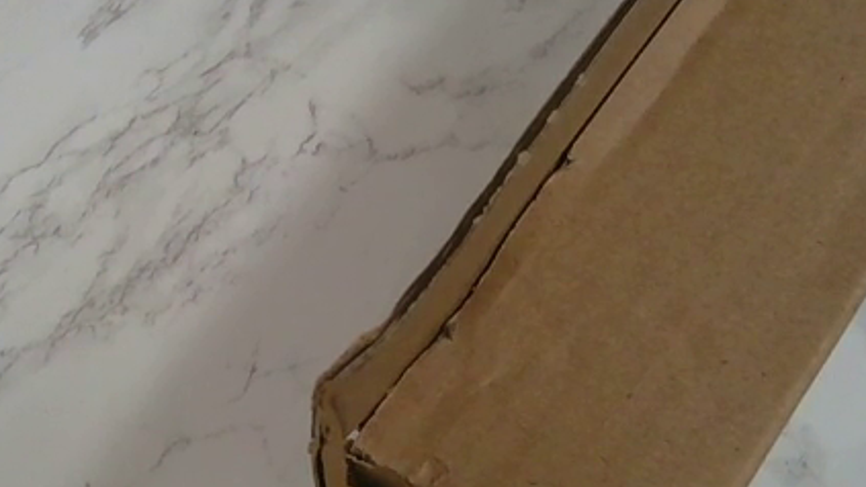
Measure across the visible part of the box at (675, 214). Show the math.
True size: about 5.6 cm
Edge pixels: (537, 122), (843, 327)
Apparent size = sqrt((843 - 537)^2 + (327 - 122)^2) = 368 px
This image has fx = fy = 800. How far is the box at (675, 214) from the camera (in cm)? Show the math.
Distance = focal length * true size / apparent size = 800 * 5.6 / 368 = 12.2 cm
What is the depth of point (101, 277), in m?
0.349
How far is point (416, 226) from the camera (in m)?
0.319
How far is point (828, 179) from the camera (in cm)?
12.7
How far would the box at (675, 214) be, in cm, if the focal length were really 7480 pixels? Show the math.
Distance = focal length * true size / apparent size = 7480 * 5.6 / 368 = 113.8 cm
